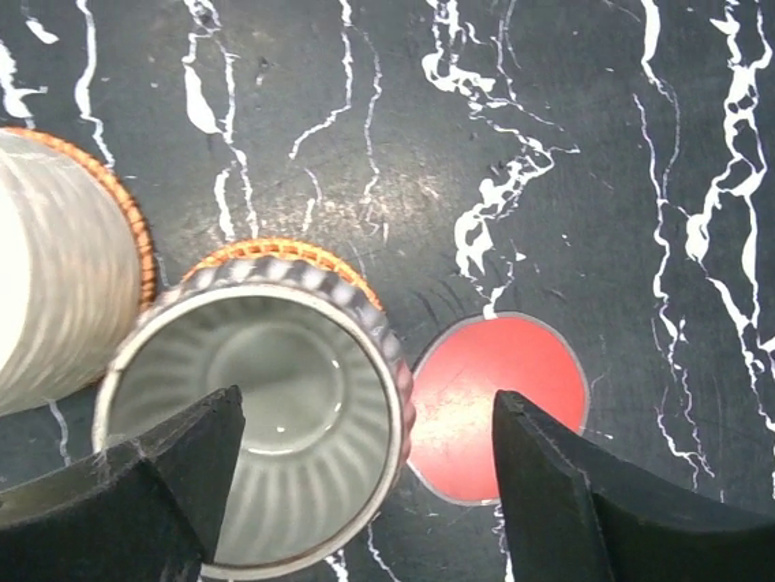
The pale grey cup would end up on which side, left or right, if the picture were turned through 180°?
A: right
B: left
A: right
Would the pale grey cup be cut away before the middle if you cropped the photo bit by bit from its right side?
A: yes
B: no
B: no
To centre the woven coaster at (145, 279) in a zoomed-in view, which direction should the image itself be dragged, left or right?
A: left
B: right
B: right
